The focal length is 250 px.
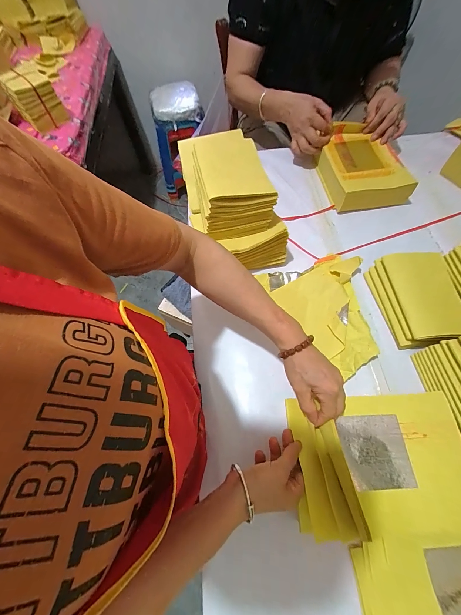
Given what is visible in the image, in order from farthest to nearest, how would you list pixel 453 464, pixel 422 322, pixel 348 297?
pixel 348 297, pixel 422 322, pixel 453 464

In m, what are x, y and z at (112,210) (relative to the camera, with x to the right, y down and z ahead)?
(-0.102, -0.084, 0.214)

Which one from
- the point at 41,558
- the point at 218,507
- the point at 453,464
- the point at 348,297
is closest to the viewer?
the point at 41,558

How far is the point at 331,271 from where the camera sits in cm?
49.4

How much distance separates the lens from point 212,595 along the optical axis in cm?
32.1

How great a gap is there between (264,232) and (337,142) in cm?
37.8

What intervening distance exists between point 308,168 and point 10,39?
63.36 inches

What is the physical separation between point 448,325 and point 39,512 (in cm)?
52.8

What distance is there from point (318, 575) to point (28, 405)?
16.53 inches

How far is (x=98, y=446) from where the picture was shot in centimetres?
14.6

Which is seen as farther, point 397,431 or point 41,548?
point 397,431

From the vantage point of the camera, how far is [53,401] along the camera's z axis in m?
0.135

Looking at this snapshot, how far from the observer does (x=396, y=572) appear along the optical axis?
313 millimetres

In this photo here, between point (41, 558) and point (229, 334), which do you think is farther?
point (229, 334)

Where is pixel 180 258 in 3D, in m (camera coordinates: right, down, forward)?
(-0.063, -0.062, 0.312)

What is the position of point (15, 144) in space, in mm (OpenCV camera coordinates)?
(-123, -94, 143)

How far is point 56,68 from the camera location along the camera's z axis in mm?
1149

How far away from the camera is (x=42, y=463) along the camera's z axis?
0.129 meters

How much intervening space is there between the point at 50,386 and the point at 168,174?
6.172ft

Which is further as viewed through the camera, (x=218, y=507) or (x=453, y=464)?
(x=453, y=464)

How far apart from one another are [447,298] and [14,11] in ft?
6.588

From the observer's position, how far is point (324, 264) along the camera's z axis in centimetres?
50.8

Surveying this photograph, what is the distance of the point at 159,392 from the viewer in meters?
0.185
